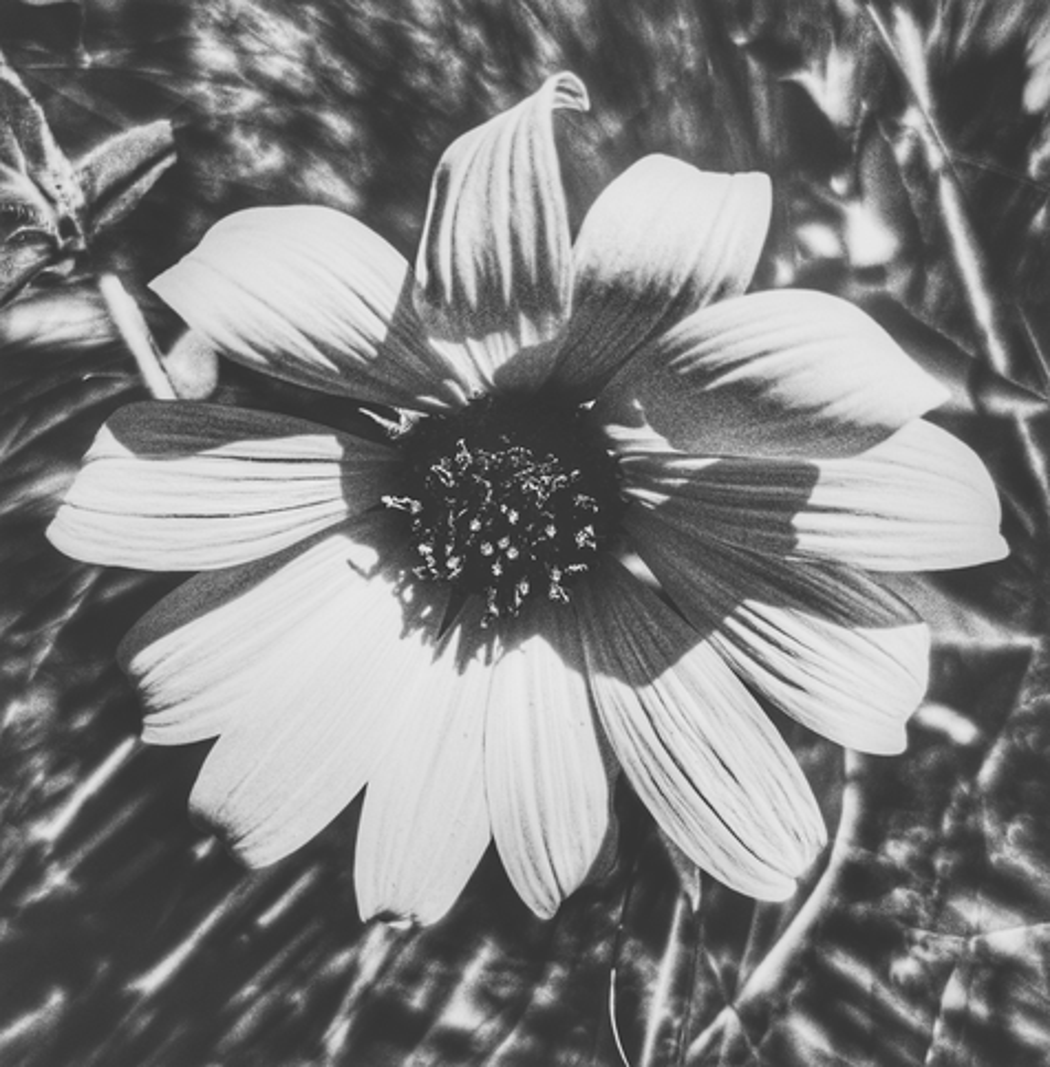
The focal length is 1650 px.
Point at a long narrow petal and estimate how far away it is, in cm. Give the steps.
Position in the image: (832, 501)
Endpoints: (625, 488), (995, 510)
Size in the image = √((995 - 625)² + (510 - 488)²) = 371 px
Physical size ≈ 2.7 cm
Depth = focal length × physical size / size in the image = 1650 × 2.7 / 371 = 12.0 cm
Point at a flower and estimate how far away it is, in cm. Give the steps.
Position in the image: (528, 532)
Endpoints: (58, 545), (991, 492)
Size in the image = √((991 - 58)² + (545 - 492)²) = 935 px
Physical size ≈ 7.3 cm
Depth = focal length × physical size / size in the image = 1650 × 7.3 / 935 = 12.9 cm
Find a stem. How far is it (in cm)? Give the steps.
Position in the image: (135, 336)
Endpoints: (104, 274), (168, 397)
Size in the image = √((168 - 104)² + (397 - 274)²) = 139 px
Physical size ≈ 1.2 cm
Depth = focal length × physical size / size in the image = 1650 × 1.2 / 139 = 14.2 cm
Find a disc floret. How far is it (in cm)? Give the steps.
Position in the image: (508, 499)
Endpoints: (384, 497), (620, 510)
Size in the image = √((620 - 384)² + (510 - 497)²) = 236 px
Physical size ≈ 1.9 cm
Depth = focal length × physical size / size in the image = 1650 × 1.9 / 236 = 13.3 cm
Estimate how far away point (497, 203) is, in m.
0.11
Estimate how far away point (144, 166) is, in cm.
13.5
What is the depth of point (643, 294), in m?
0.11
